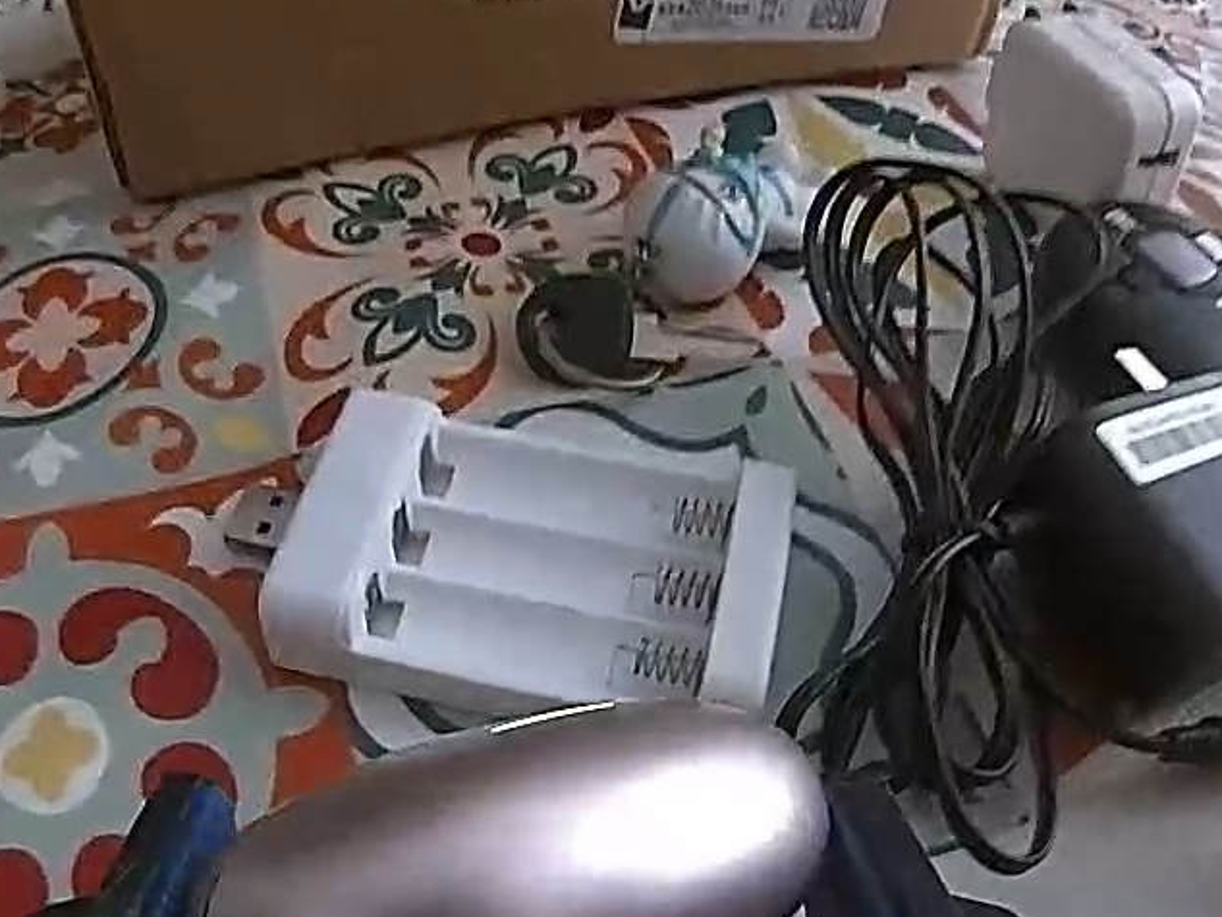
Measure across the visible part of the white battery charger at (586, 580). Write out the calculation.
Actual size: about 7.6 cm
Edge pixels: (273, 528), (781, 613)
Apparent size = sqrt((781 - 273)^2 + (613 - 528)^2) = 515 px
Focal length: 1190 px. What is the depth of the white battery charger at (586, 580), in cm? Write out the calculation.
Depth = focal length * actual size / apparent size = 1190 * 7.6 / 515 = 17.6 cm
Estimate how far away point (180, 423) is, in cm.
21.5
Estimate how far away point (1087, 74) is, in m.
0.220
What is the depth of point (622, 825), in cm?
9.0
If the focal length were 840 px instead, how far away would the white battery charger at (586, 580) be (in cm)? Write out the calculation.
Depth = focal length * actual size / apparent size = 840 * 7.6 / 515 = 12.4 cm
